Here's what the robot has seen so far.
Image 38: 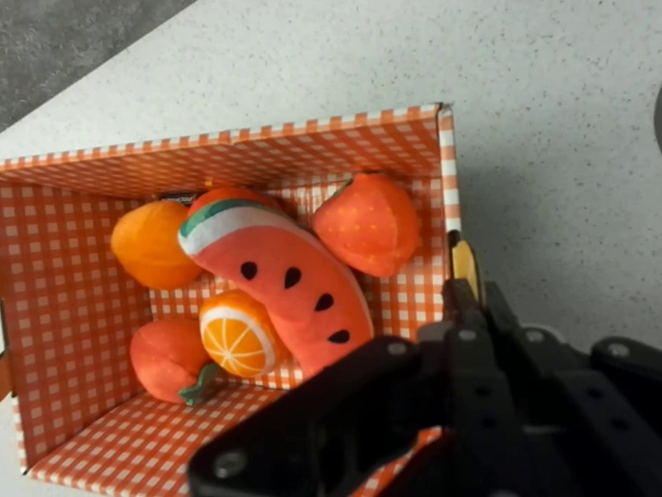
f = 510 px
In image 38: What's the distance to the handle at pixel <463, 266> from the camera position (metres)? 0.165 metres.
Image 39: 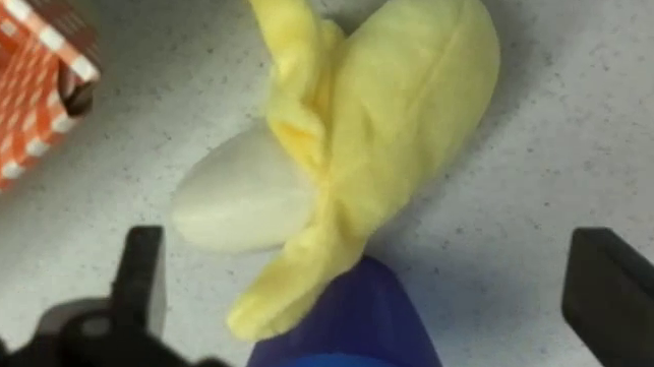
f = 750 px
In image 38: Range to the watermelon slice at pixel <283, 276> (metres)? Roughly 0.242 metres.
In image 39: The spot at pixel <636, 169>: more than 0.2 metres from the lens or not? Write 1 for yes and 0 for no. 1
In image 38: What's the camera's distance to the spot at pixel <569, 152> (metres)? Maybe 0.270 metres.
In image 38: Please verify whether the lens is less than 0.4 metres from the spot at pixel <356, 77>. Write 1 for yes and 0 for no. 1
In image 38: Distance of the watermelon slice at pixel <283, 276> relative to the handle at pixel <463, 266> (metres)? That's roughly 0.102 metres.
